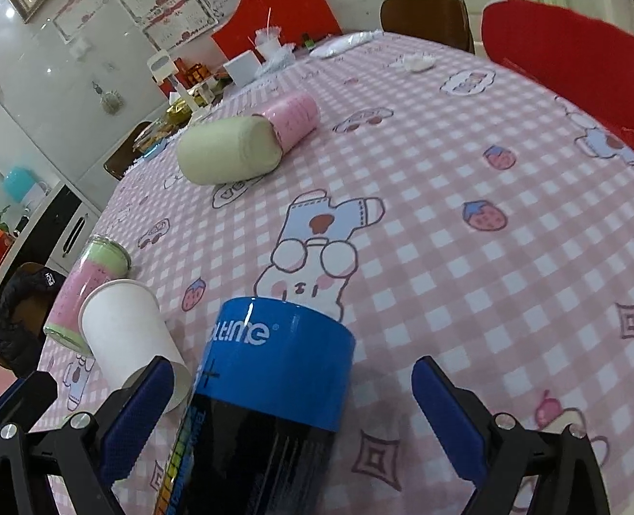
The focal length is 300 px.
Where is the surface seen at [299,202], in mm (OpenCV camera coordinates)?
(-14, -47, 251)

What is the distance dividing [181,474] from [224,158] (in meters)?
0.267

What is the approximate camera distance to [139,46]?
32.65 inches

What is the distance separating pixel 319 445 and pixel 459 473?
0.053m

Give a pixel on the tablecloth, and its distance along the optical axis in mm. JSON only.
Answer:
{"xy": [462, 260], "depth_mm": 155}

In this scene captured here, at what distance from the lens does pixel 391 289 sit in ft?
0.537

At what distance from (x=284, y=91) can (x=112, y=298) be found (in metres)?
0.485

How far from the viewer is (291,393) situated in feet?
0.312

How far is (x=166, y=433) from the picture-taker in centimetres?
15.7

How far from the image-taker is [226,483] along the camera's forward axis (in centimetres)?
7.5

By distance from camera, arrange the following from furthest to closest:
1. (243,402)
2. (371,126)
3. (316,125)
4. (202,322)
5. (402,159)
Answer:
(316,125), (371,126), (402,159), (202,322), (243,402)

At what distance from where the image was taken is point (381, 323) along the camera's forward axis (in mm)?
153

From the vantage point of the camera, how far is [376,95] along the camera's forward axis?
33.3cm

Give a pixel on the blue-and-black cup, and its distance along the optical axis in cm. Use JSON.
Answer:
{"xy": [264, 444], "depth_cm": 8.5}

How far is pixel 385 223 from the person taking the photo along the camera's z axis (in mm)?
196

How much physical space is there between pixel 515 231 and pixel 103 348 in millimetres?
268

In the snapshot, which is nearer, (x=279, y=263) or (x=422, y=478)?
(x=422, y=478)

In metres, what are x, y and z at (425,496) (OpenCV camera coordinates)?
(0.049, 0.099, 0.090)

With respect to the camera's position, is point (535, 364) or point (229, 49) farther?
point (229, 49)
